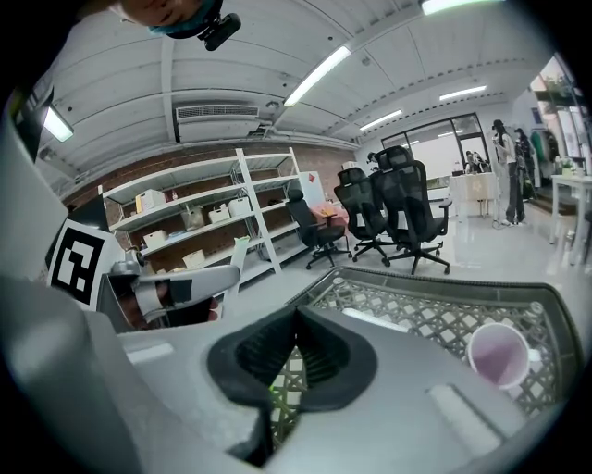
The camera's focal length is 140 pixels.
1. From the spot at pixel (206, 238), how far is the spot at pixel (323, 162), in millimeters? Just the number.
3587
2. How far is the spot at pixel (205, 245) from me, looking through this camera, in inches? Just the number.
82.7
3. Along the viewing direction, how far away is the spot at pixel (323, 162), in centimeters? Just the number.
375.9
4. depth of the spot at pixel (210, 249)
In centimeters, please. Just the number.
214.7
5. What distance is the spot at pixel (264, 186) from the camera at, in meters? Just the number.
2.393
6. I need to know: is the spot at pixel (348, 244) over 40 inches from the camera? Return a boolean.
True
